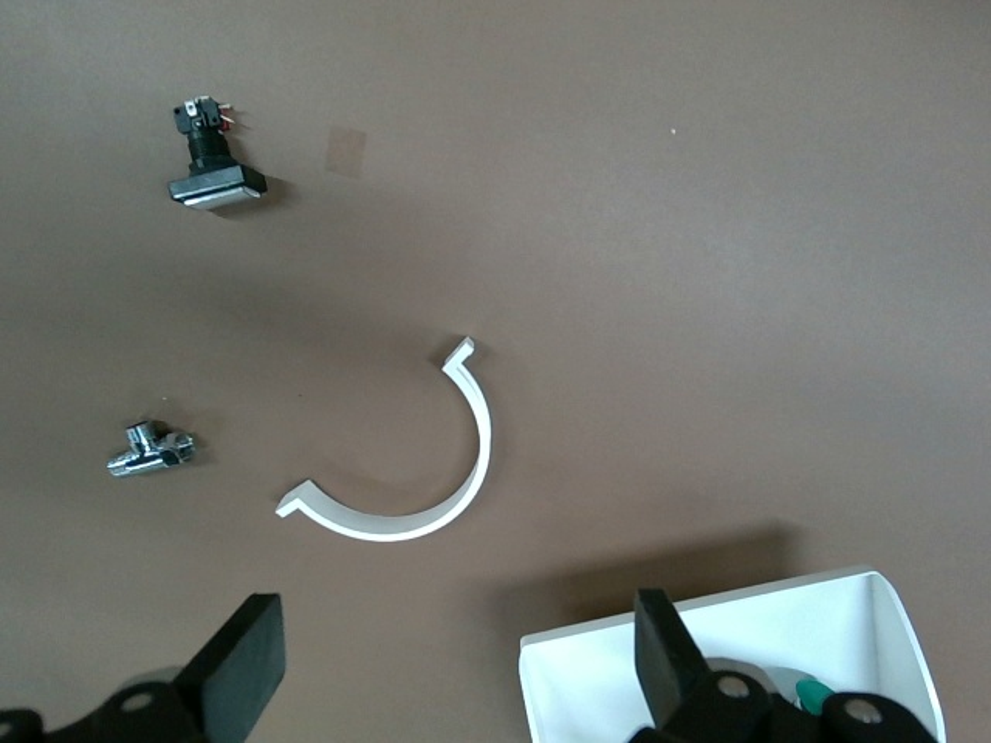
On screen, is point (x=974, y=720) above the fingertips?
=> No
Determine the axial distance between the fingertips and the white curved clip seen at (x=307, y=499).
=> 11.0 inches
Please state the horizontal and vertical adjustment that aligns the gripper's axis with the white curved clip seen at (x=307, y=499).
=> Left by 5.3 inches and down by 2.1 inches
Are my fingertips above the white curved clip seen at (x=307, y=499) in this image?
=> No
